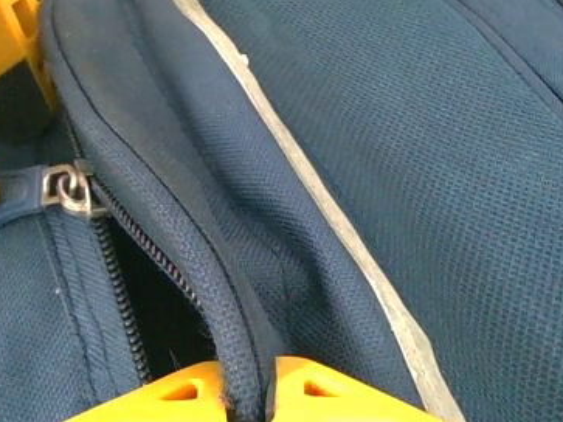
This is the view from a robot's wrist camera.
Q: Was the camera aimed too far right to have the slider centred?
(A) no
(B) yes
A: B
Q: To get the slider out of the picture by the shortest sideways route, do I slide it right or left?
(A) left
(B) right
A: A
